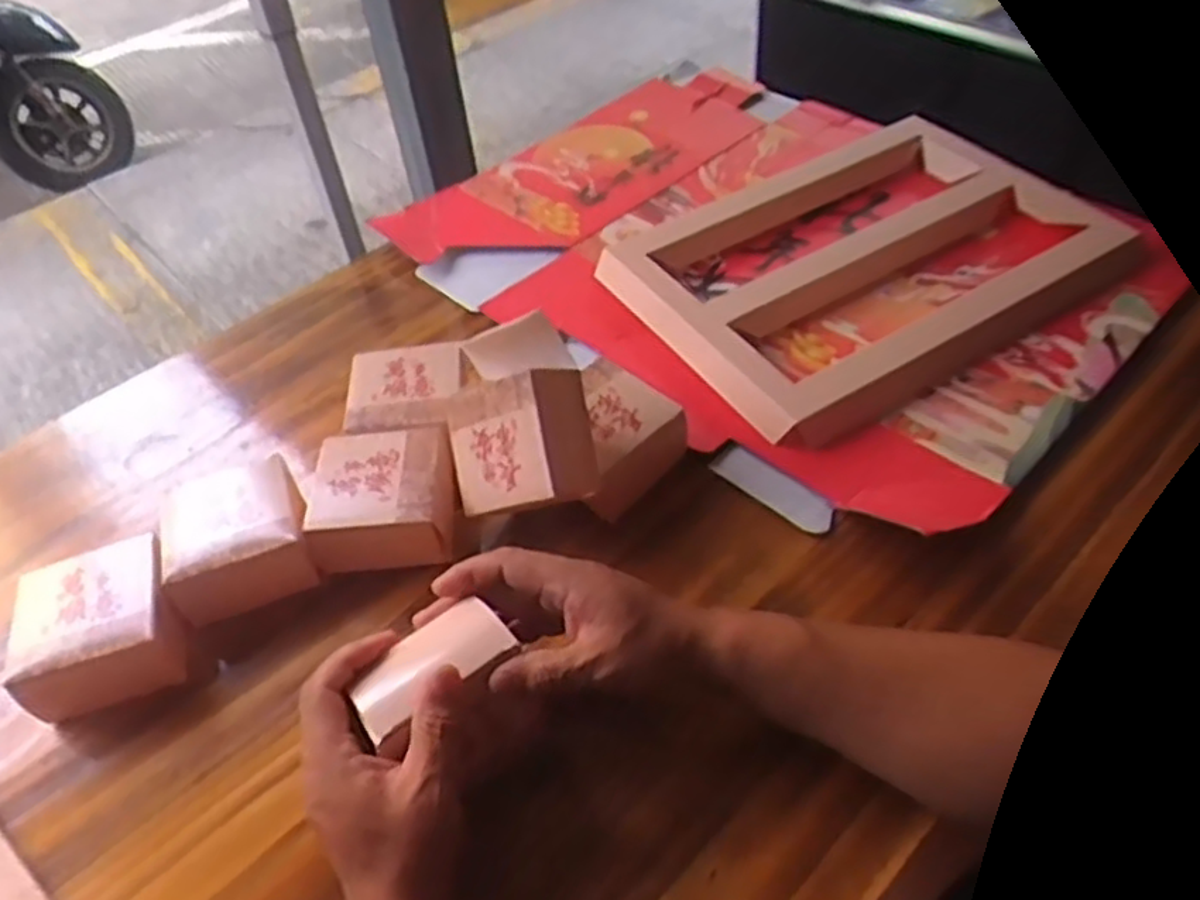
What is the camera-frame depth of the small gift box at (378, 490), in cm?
59.1
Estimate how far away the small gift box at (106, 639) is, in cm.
54.0
